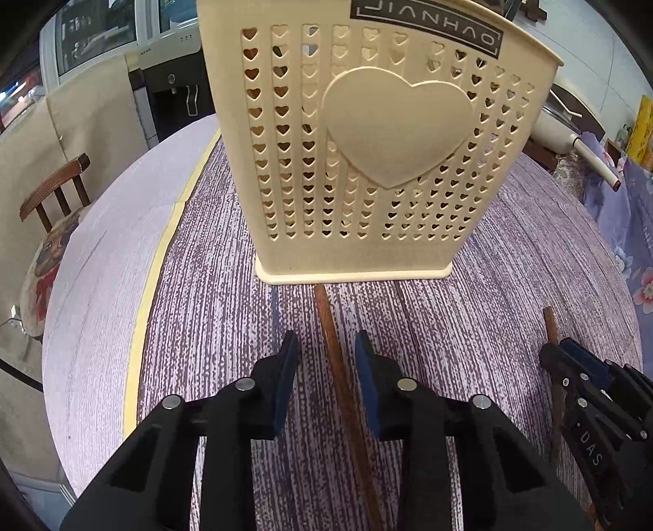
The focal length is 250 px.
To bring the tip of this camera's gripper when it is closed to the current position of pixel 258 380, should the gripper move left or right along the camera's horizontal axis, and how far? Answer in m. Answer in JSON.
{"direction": "left", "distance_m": 0.024}

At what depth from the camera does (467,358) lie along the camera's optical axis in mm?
124

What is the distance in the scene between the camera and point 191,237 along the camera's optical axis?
0.171 m

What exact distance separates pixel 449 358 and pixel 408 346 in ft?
0.086

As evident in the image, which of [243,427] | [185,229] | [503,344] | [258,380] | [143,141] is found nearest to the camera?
[243,427]

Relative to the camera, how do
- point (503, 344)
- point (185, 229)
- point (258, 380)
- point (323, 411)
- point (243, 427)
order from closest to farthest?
1. point (243, 427)
2. point (258, 380)
3. point (323, 411)
4. point (503, 344)
5. point (185, 229)

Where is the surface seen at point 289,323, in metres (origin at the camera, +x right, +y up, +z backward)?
(-0.021, -0.027, -0.135)

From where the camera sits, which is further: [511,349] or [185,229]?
[185,229]

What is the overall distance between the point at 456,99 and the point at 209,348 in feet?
0.529

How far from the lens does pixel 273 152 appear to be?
0.081 m

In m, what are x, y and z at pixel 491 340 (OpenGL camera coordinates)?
(0.105, -0.042, -0.131)

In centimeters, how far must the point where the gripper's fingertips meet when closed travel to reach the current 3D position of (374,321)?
2.9

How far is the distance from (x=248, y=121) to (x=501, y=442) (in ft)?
0.421

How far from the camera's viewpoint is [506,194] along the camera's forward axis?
0.235 m

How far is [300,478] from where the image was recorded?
87mm

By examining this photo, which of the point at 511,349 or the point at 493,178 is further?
the point at 511,349

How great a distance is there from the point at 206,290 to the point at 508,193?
1.092 feet

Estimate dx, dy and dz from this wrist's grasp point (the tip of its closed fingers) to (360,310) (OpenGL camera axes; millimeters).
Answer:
(19, 14, -11)

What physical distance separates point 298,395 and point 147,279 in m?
0.132

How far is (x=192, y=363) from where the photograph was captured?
11.6 cm

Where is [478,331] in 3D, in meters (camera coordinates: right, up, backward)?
(0.096, -0.036, -0.135)

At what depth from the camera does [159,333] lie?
12.4cm

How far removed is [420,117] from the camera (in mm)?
70

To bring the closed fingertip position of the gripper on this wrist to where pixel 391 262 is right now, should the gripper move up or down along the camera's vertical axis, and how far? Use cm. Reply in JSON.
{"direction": "up", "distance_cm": 4.2}

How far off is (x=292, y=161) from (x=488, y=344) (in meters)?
0.150

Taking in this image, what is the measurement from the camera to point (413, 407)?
65 millimetres

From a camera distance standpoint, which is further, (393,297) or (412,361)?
(393,297)
